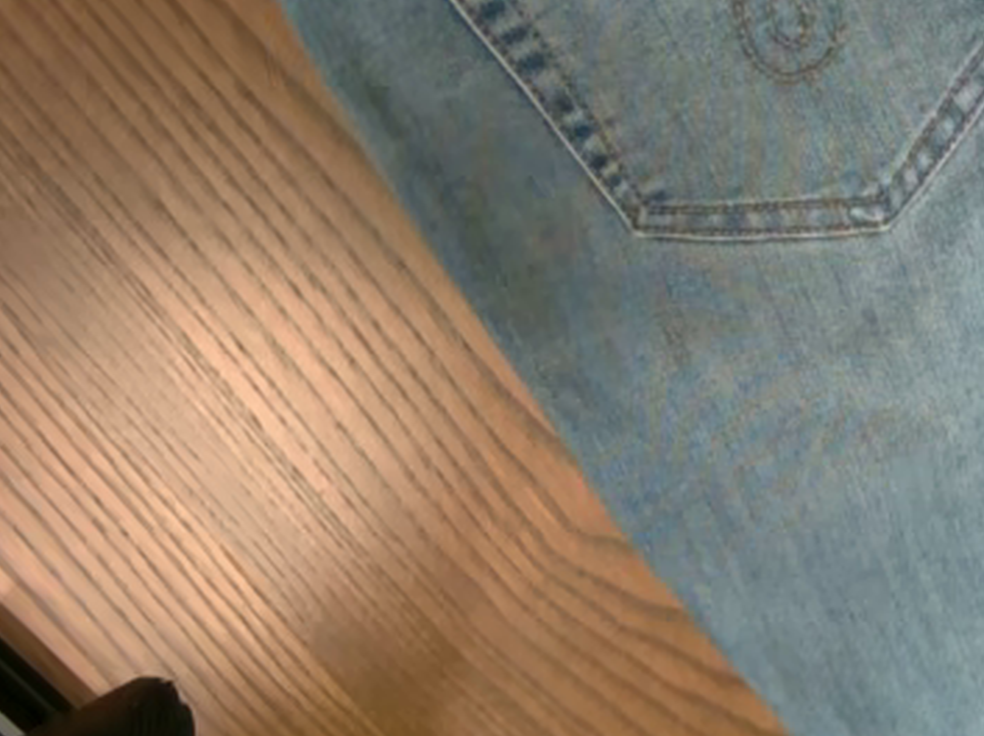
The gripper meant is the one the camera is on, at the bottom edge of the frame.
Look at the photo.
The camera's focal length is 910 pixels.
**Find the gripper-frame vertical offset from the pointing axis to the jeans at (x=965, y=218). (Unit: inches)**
up: 0.5 inches

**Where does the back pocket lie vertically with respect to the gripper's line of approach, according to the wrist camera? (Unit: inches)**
up: 2.1 inches

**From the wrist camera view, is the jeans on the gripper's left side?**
no

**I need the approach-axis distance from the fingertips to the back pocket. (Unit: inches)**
around 6.8 inches

